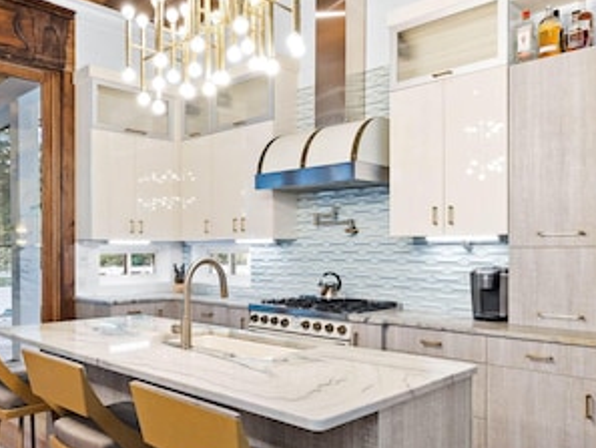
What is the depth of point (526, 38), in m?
3.22
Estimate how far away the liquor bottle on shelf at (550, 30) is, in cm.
309.5
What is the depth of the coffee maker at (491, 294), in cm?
330.1
